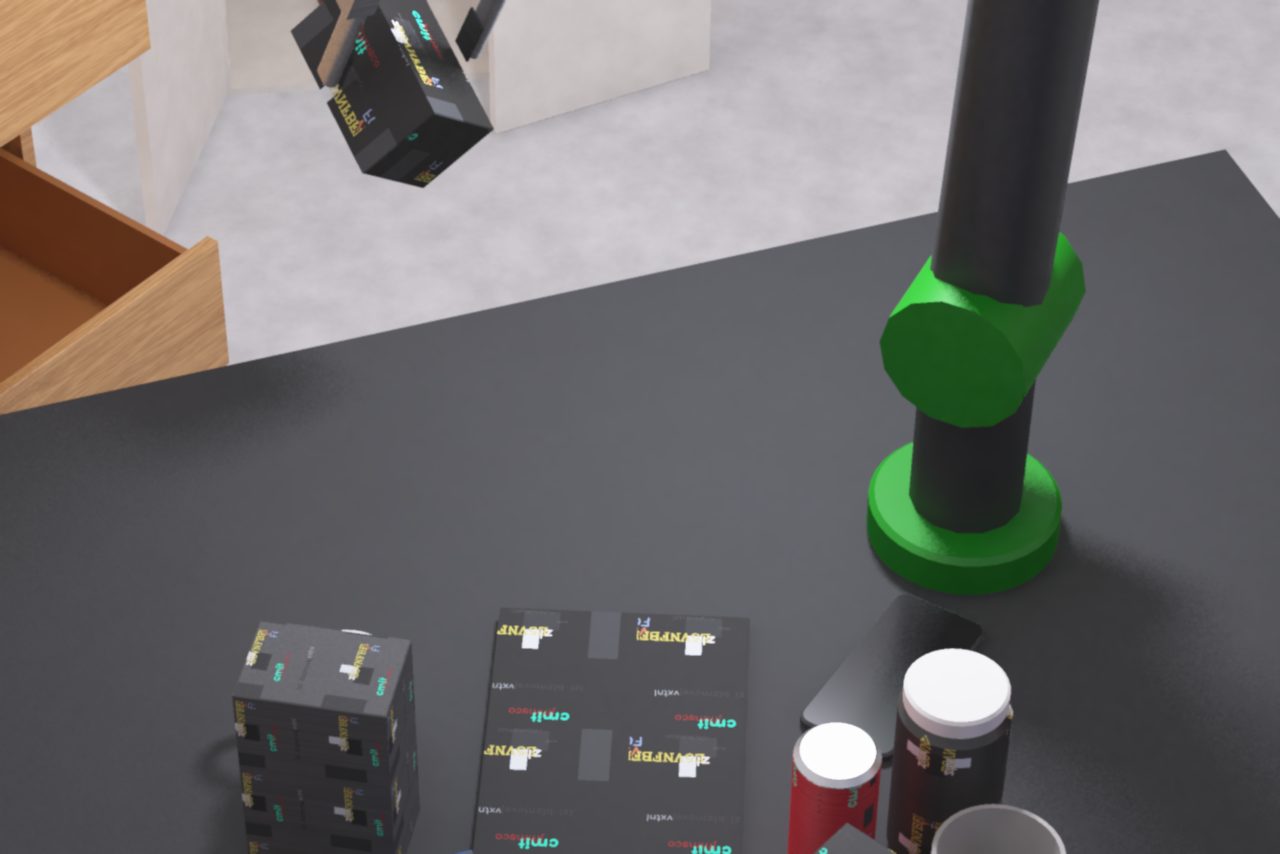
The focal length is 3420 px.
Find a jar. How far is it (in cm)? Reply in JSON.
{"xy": [947, 745], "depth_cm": 206.0}
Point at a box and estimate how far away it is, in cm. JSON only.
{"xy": [327, 742], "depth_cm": 205.7}
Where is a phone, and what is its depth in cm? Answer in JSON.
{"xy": [886, 666], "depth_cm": 227.1}
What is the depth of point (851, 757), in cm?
204.0
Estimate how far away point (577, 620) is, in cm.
229.9
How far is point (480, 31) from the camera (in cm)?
234.1
